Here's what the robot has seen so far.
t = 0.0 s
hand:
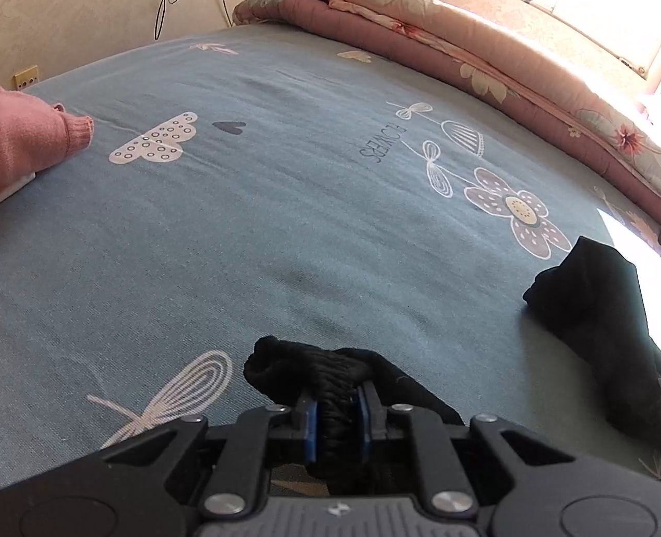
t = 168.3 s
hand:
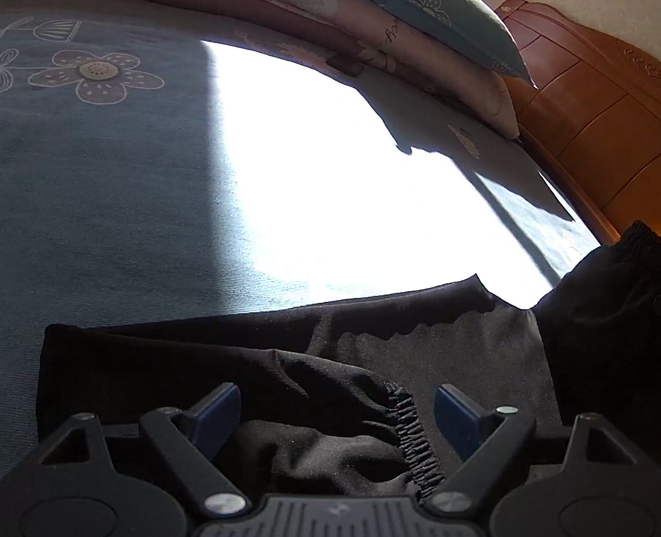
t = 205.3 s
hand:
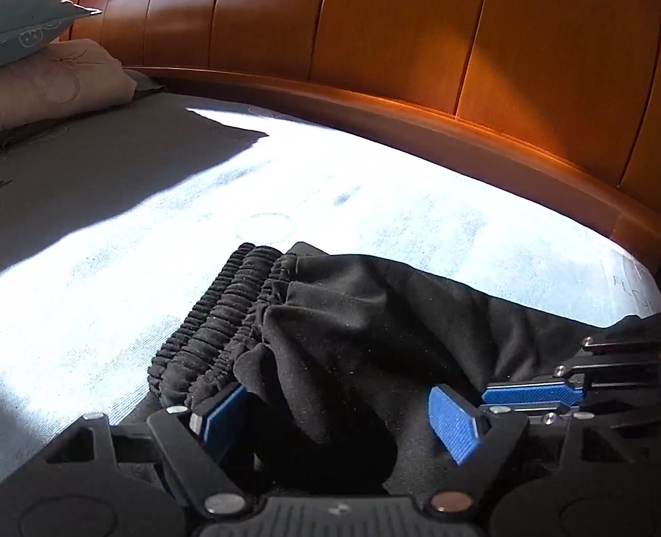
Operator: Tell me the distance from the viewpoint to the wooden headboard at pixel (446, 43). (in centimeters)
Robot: 51.5 cm
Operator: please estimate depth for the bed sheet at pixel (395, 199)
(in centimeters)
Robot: 48.3 cm
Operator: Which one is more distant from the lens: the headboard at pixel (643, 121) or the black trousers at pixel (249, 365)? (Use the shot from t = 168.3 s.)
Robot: the headboard
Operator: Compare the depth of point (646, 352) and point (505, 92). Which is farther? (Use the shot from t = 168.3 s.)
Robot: point (505, 92)
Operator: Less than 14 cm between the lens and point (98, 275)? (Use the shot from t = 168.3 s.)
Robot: no
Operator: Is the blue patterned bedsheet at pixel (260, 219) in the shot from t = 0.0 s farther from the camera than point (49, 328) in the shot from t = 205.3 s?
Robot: yes
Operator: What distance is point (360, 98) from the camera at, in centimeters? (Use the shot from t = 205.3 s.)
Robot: 61.2 cm
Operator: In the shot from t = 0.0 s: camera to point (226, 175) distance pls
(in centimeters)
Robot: 36.6 cm
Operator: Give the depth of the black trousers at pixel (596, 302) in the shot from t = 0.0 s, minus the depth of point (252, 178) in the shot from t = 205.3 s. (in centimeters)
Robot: -19.3 cm
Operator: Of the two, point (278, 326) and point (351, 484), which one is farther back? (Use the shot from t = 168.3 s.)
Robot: point (278, 326)
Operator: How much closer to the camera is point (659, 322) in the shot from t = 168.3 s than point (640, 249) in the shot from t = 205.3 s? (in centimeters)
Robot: 21.4 cm
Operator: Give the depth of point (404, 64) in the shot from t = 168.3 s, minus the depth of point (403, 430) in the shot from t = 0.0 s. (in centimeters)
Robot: 86.1 cm
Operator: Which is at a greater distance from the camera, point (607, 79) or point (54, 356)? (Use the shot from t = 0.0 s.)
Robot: point (607, 79)
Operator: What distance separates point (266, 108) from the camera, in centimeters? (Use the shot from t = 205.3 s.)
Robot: 71.6 cm
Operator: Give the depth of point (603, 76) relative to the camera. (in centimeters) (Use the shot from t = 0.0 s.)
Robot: 170.1 cm
